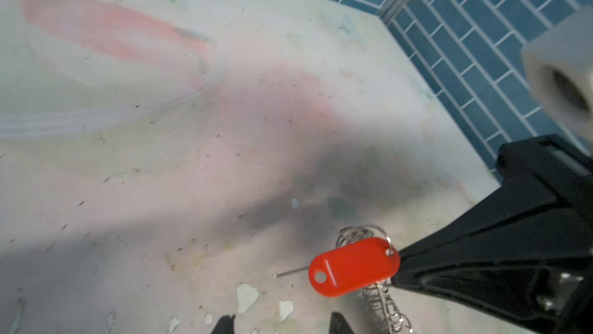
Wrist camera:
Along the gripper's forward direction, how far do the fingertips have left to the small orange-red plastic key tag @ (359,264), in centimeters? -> roughly 3.2 cm
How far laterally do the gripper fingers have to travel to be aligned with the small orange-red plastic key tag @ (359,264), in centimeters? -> right: 3.7 cm
